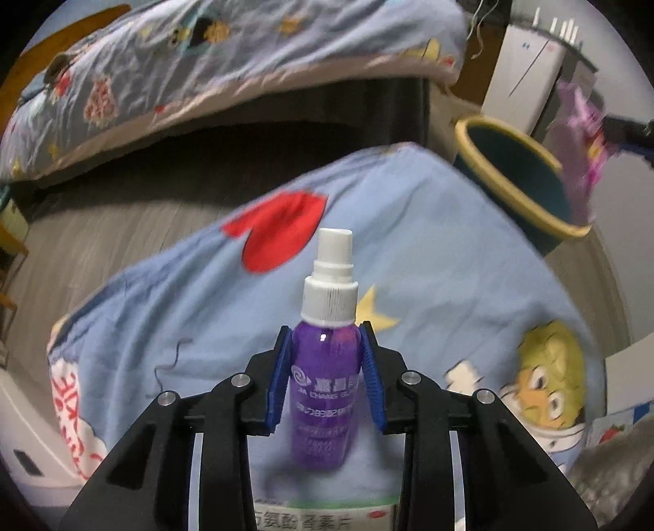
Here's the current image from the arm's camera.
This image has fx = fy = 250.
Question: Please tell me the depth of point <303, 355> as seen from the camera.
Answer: About 4in.

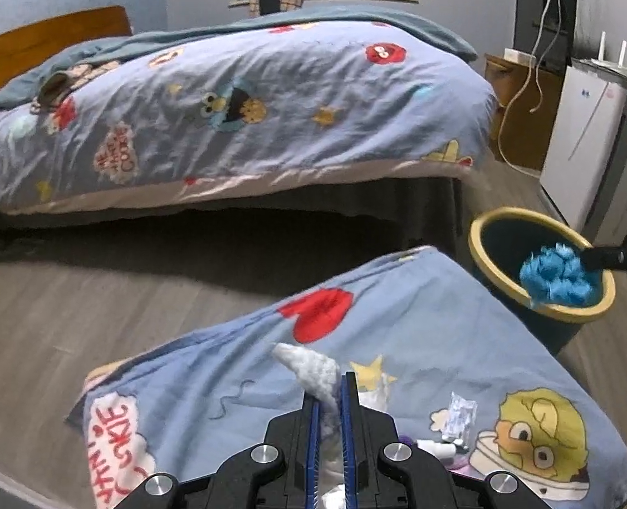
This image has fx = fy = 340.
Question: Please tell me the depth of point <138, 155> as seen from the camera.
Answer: About 28in.

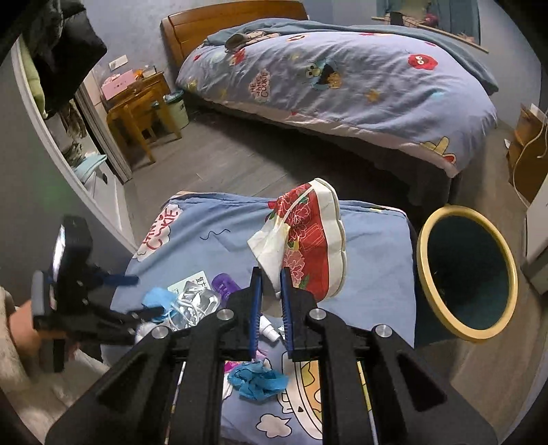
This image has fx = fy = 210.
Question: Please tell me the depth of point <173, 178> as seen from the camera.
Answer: About 38in.

